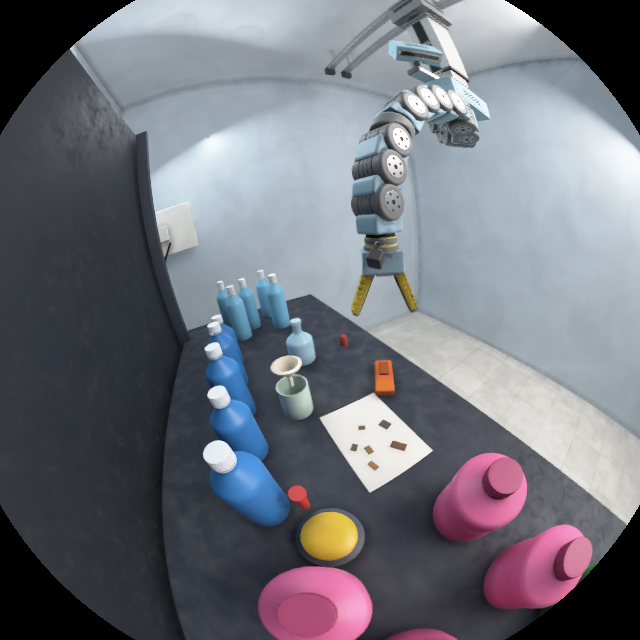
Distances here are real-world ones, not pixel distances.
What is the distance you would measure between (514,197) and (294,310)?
186.8 cm

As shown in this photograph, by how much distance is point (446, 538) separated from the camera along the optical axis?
6.72 inches

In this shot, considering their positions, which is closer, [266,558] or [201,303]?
[266,558]

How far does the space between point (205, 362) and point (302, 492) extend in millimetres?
610

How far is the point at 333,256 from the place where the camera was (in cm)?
190.7

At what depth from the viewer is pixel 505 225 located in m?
1.250

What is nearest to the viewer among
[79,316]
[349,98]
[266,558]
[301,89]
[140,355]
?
[266,558]

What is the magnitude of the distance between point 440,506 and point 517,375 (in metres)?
1.852

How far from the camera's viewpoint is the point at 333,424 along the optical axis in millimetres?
424

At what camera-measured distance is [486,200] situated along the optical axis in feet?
4.327

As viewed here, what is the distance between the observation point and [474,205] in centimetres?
144.9

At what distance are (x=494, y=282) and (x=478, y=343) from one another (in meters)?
0.626

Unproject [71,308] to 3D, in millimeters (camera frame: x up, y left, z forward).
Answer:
(21, 447, 218)

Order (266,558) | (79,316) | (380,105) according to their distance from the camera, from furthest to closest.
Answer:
(380,105) → (79,316) → (266,558)

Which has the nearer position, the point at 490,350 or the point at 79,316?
the point at 79,316

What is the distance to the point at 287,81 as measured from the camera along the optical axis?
1.106m

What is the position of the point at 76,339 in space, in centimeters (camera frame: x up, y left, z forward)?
(-3.5, 43.1, 22.2)

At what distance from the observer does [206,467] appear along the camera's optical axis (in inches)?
13.29

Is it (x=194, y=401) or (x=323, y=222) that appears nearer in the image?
(x=194, y=401)

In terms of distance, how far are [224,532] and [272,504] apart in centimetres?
13.7

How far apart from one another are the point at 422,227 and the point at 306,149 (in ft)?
4.767

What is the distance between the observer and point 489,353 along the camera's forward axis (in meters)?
1.634

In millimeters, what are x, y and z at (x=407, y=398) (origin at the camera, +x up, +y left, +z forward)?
(-178, -198, 456)
